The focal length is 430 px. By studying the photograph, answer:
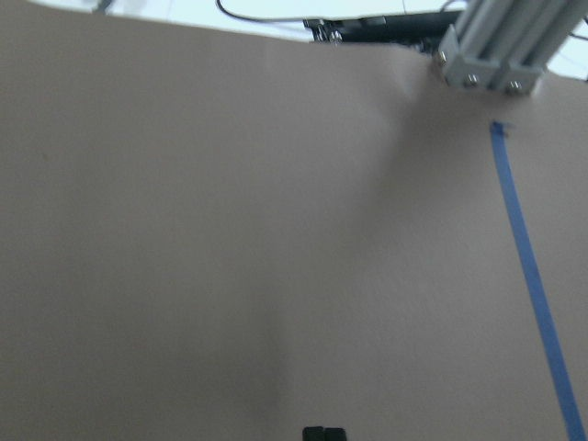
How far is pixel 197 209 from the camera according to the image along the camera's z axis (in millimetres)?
264

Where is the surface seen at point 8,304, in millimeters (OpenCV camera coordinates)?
(-148, 42, 221)

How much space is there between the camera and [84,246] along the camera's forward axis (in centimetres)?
24.2

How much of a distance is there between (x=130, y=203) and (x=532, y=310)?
0.830 ft

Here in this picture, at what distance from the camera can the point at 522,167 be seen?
313 millimetres

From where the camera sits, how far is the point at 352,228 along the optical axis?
272 mm

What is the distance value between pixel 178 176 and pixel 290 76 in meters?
0.126

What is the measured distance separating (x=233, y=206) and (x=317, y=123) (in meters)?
0.094

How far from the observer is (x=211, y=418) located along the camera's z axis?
208 mm

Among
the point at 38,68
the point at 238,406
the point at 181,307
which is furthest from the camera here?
the point at 38,68

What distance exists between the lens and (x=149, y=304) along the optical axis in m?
0.231

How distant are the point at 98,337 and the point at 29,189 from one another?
0.341 ft

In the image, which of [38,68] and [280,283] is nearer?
[280,283]

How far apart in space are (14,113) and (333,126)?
0.216 meters

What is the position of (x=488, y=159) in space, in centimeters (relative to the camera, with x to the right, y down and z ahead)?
(14.2, -4.7, 31.3)

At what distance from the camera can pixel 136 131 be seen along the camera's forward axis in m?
0.287

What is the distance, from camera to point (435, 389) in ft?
0.751

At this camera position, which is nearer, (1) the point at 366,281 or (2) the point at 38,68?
(1) the point at 366,281

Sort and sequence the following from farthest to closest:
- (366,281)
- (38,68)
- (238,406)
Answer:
(38,68), (366,281), (238,406)

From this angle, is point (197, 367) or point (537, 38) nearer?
point (197, 367)

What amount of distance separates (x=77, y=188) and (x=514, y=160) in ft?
0.984

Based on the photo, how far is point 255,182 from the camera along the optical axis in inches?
11.04

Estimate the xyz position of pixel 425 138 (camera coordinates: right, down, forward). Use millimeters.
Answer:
(97, -63, 316)
